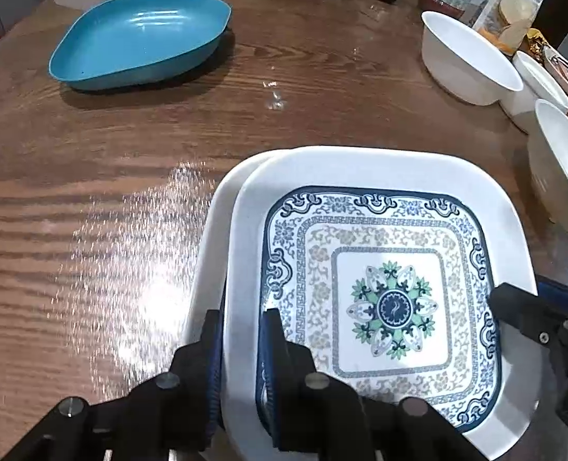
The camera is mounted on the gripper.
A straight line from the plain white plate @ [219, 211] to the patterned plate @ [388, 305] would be 3 in long.
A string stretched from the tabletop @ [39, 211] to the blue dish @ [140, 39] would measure 6 in.
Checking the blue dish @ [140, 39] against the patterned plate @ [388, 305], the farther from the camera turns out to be the blue dish.
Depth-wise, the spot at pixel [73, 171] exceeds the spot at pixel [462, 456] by 4 in.
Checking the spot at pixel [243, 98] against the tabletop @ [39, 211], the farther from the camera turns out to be the spot at pixel [243, 98].
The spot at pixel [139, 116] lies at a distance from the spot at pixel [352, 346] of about 7 in.
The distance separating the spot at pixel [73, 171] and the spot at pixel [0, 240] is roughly 2 in.
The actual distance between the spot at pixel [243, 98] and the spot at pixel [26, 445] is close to 8 in.
